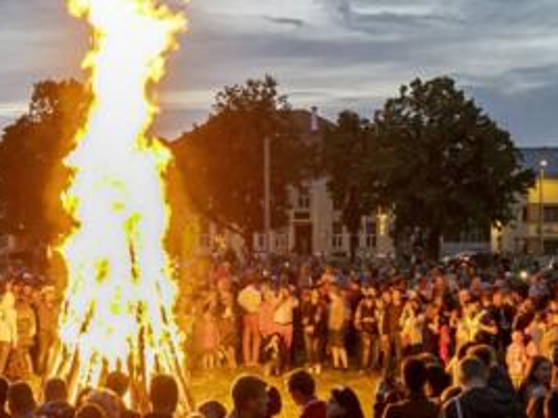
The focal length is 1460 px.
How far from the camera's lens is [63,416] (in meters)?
8.59

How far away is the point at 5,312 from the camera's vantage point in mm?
21119

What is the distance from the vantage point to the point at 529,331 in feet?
57.1

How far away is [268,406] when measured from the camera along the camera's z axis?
29.0ft

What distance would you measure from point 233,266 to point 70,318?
24898 mm

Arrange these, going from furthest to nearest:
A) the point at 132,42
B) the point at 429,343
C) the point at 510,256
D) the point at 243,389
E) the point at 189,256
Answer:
the point at 510,256 → the point at 189,256 → the point at 429,343 → the point at 132,42 → the point at 243,389

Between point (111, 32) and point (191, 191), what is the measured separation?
54.8 meters

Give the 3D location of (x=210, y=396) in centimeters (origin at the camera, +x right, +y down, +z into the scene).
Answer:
(-95, 258, 2009)

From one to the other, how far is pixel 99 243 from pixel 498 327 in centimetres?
689

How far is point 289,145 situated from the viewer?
231 feet

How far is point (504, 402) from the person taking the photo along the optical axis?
8.87m

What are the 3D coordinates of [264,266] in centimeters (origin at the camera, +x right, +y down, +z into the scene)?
(-42, 166, 4225)

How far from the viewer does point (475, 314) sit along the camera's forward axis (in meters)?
20.0

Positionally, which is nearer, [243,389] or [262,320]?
[243,389]

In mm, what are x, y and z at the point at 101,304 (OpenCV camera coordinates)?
(-1909, 1027, 15628)

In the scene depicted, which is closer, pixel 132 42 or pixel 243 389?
pixel 243 389

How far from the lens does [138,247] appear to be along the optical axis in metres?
16.3

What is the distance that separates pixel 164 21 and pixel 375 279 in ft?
49.8

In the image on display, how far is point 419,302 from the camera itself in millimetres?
22058

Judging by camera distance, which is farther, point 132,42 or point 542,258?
point 542,258

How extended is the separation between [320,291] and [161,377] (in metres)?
15.7

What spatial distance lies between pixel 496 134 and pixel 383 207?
5.64 meters

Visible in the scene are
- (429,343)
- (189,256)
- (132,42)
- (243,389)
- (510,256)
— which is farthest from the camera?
(510,256)
